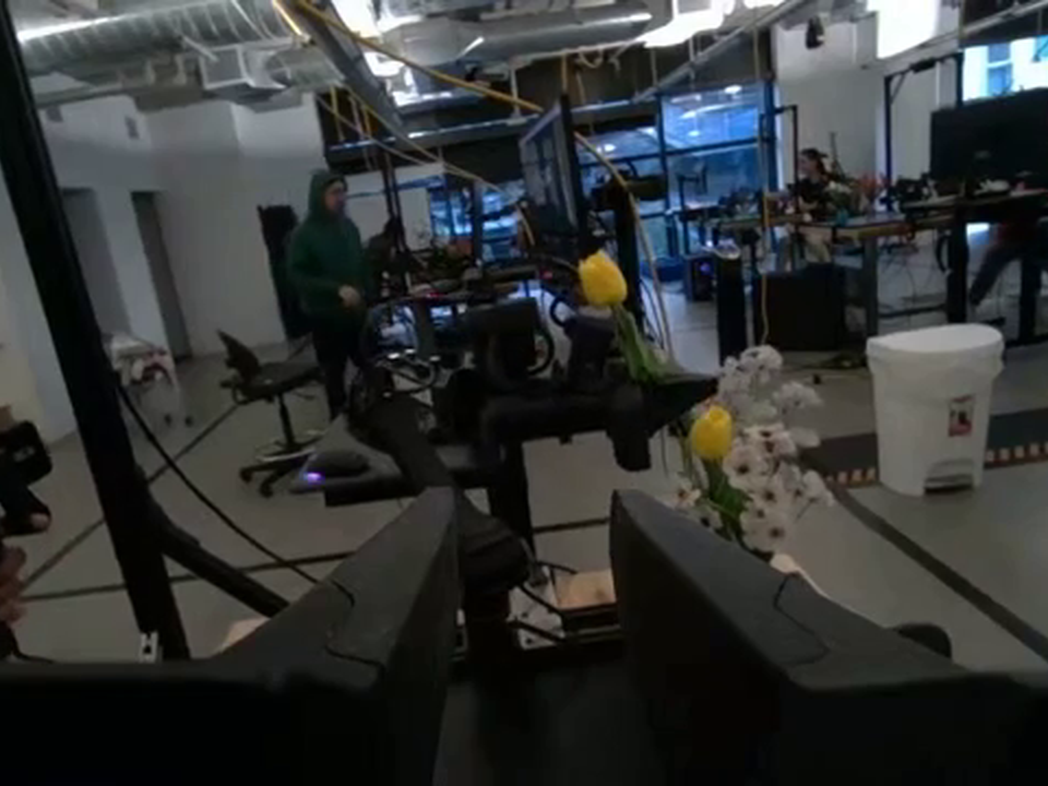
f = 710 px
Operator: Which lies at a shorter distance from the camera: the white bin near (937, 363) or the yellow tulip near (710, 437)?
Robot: yellow tulip
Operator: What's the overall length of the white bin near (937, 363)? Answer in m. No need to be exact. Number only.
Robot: 0.62
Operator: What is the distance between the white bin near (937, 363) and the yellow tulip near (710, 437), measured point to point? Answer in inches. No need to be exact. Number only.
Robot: 100
